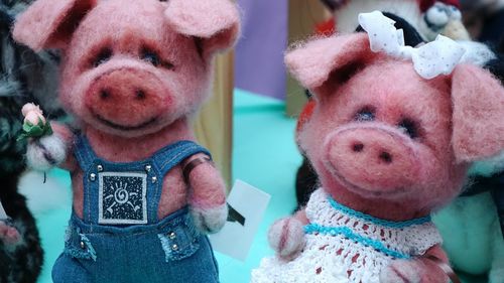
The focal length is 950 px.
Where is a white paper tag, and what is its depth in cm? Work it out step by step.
Position in the image: (241, 221)
Opposite edges: (228, 255), (253, 186)
Apparent span = sqrt((253 - 228)^2 + (255 - 186)^2) = 73 px
Physical span ≈ 4.8 cm
Depth = focal length * physical span / apparent span = 950 * 4.8 / 73 = 62.5 cm
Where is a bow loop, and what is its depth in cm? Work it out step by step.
Position in the image: (419, 55)
Opposite edges: (359, 22), (456, 65)
Apparent span = sqrt((456 - 359)^2 + (65 - 22)^2) = 106 px
Physical span ≈ 5.9 cm
Depth = focal length * physical span / apparent span = 950 * 5.9 / 106 = 52.9 cm
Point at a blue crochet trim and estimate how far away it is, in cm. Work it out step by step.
Position in the image: (356, 239)
Opposite edges: (305, 226), (410, 257)
Apparent span = sqrt((410 - 305)^2 + (257 - 226)^2) = 109 px
Physical span ≈ 6.2 cm
Depth = focal length * physical span / apparent span = 950 * 6.2 / 109 = 54.0 cm
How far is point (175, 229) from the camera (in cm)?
56.1
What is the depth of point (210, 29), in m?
0.538
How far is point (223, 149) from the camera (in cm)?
78.6
